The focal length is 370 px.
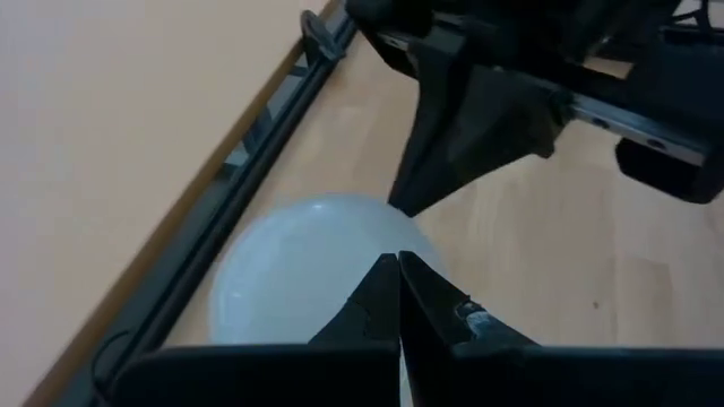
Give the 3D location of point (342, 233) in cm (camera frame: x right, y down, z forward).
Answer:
(-0.9, 1.1, 14.8)

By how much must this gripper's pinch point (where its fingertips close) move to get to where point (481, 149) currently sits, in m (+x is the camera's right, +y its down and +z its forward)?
(0.043, -0.045, 0.059)

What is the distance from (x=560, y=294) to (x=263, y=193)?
29.8cm

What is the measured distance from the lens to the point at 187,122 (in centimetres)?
45.3

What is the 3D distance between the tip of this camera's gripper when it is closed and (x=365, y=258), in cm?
3.4

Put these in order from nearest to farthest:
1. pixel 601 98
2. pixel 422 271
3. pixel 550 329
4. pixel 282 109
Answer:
pixel 422 271 → pixel 601 98 → pixel 550 329 → pixel 282 109

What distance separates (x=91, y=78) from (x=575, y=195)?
64.2cm

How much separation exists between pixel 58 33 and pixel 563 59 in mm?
758

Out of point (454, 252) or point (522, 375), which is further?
point (454, 252)

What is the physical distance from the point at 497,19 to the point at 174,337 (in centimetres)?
32.6

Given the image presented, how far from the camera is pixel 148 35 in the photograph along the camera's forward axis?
0.569 meters

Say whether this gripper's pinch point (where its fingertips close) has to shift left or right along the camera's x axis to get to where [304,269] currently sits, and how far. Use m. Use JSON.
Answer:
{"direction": "left", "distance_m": 0.033}

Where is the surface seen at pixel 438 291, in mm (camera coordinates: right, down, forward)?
(16, 18, 79)

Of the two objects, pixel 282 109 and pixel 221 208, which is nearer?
pixel 221 208

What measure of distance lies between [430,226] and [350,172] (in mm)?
106

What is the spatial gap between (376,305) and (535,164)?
14.60 inches

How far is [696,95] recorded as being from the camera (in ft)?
0.380

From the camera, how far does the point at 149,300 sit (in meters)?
0.314

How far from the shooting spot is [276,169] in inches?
15.93

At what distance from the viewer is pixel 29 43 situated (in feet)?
1.881

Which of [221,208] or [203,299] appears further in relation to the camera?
[221,208]

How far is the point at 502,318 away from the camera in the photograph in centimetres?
30.1

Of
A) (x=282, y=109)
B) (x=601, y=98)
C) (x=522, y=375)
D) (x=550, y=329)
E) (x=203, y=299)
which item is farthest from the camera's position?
(x=282, y=109)

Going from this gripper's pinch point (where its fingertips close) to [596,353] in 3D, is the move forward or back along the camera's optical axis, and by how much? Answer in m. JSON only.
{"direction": "back", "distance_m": 0.074}

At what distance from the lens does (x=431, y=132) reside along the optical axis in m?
0.174

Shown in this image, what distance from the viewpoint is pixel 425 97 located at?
0.583 ft

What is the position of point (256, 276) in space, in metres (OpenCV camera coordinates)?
(-0.043, 0.027, 0.143)
